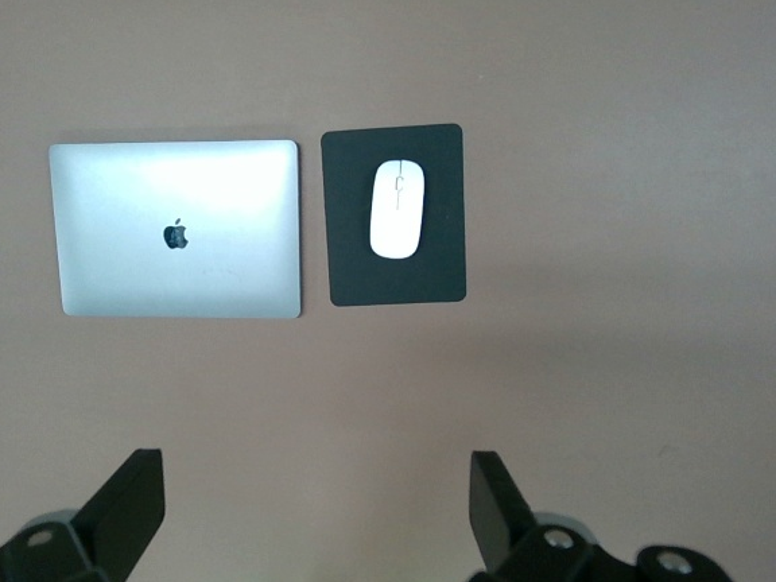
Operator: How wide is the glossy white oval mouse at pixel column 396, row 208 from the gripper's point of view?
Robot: 2.3 inches.
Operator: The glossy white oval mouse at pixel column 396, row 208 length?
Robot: 4.4 inches.
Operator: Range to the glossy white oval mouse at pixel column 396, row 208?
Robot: 23.6 inches.
